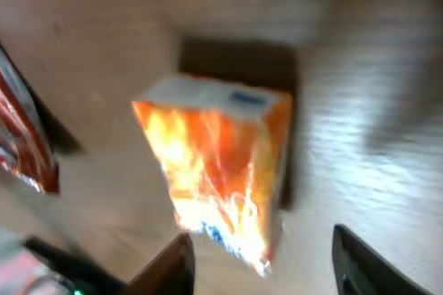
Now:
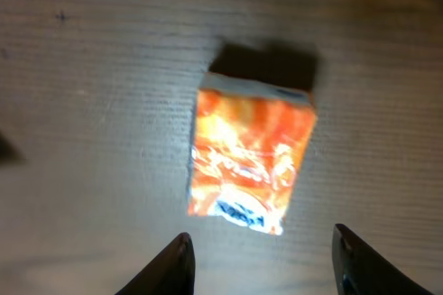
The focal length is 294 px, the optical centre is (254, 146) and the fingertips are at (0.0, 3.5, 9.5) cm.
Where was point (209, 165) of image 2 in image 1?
[178, 181]
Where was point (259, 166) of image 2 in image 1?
[214, 191]
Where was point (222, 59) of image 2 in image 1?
[185, 56]
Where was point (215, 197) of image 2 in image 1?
[194, 213]
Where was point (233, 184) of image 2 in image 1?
[201, 205]
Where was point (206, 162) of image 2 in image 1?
[175, 177]
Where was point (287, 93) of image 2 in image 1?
[242, 98]
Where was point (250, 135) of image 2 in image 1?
[191, 156]
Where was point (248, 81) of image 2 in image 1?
[205, 83]
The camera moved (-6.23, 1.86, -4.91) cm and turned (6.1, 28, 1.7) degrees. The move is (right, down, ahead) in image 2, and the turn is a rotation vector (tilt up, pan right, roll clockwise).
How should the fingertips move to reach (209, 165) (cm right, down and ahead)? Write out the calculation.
Same point in image 1: (178, 181)
Lens distortion: small
Without the rotation = (178, 181) rotated by (-6.1, -28, -1.7) degrees = (-18, 236)
Disparity in x = -18 - 209 = -227 px
Pixels from centre = -18 - 254 = -272 px
Depth = (focal length · move right - pixels from centre · move ahead) / disparity = (294 · (-6.23) - (-272) · (-4.91)) / (-227) = (-1831.62 - 1335.52) / (-227) = -3167.14 / (-227) = 14.0 cm
Right of the camera = (x - centre x) · depth / focal length = (209 - 254) · 14.0 / 294 = -2.1 cm
Down from the camera = (y - centre y) · depth / focal length = (165 - 146) · 14.0 / 294 = 0.9 cm
Offset = (right, down, depth) - fingertips = (-2.1, 0.9, 14.0) - (0.0, 3.5, 9.5) = (-2.1, -2.6, 4.5) cm
Between the fingers? no
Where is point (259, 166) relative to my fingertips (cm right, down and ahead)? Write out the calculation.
Same point in image 1: (214, 191)
Lens distortion: small
Without the rotation = (214, 191) rotated by (-6.1, -28, -1.7) degrees = (41, 242)
Disparity in x = 41 - 259 = -218 px
Pixels from centre = 41 - 254 = -213 px
Depth = (focal length · move right - pixels from centre · move ahead) / disparity = (294 · (-6.23) - (-213) · (-4.91)) / (-218) = (-1831.62 - 1045.83) / (-218) = -2877.45 / (-218) = 13.2 cm
Right of the camera = (x - centre x) · depth / focal length = (259 - 254) · 13.2 / 294 = 0.2 cm
Down from the camera = (y - centre y) · depth / focal length = (166 - 146) · 13.2 / 294 = 0.9 cm
Offset = (right, down, depth) - fingertips = (0.2, 0.9, 13.2) - (0.0, 3.5, 9.5) = (0.2, -2.6, 3.7) cm
Between the fingers? no
